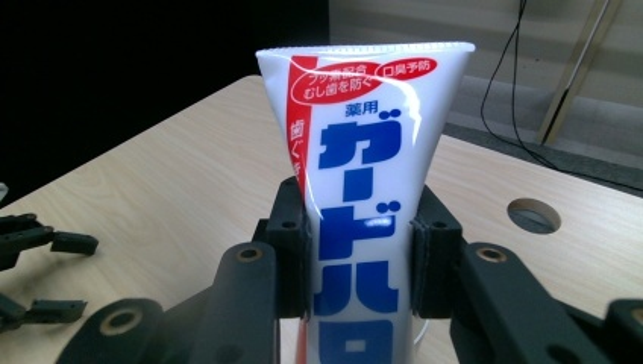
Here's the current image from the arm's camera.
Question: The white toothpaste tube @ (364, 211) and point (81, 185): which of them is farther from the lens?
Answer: point (81, 185)

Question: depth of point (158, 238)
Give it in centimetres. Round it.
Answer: 37cm

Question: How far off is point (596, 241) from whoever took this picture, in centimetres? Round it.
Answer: 31cm

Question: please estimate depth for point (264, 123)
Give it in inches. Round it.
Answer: 21in

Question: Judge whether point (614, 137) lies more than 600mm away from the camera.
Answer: yes

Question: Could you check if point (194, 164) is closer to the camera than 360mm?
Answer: no

